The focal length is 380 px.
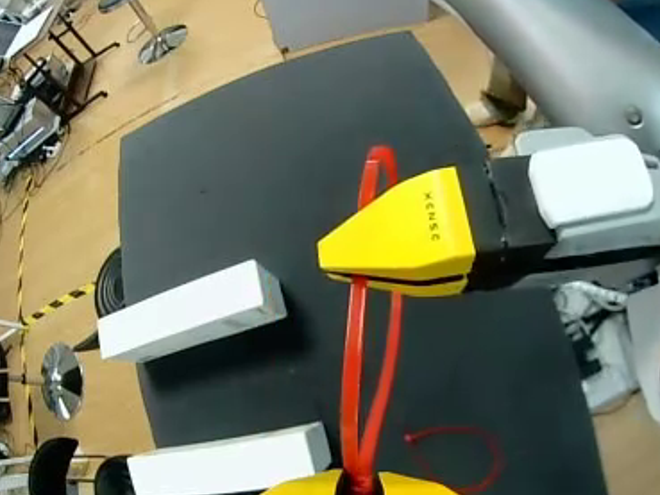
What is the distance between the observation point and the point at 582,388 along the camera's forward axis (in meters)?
0.454

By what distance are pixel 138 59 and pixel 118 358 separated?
94.11 inches

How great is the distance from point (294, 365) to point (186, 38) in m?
2.393

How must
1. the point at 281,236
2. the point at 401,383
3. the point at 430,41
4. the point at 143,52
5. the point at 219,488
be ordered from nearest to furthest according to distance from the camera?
1. the point at 219,488
2. the point at 401,383
3. the point at 281,236
4. the point at 430,41
5. the point at 143,52

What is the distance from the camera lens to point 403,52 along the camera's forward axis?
706 millimetres

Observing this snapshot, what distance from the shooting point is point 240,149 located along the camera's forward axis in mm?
683

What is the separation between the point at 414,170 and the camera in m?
0.610

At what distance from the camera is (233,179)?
0.663 meters

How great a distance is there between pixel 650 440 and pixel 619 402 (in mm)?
249

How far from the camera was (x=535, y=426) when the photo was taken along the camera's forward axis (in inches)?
17.62

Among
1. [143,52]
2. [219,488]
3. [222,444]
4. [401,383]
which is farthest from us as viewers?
[143,52]

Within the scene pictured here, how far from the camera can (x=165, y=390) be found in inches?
21.92

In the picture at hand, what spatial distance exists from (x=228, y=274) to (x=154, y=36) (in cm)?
235.4

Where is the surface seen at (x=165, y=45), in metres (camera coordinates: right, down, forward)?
(-1.084, -1.358, 2.062)

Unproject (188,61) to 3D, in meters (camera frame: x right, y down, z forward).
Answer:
(-0.860, -1.149, 1.987)

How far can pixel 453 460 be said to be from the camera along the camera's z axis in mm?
454

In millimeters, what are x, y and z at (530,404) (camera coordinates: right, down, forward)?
(291, 222, 460)

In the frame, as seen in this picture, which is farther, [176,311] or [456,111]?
[456,111]

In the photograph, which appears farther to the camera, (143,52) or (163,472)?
(143,52)

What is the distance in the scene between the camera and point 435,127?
0.633 m

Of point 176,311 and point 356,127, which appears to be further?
point 356,127

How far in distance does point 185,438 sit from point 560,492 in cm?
60.5

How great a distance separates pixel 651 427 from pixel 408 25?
2.251 m
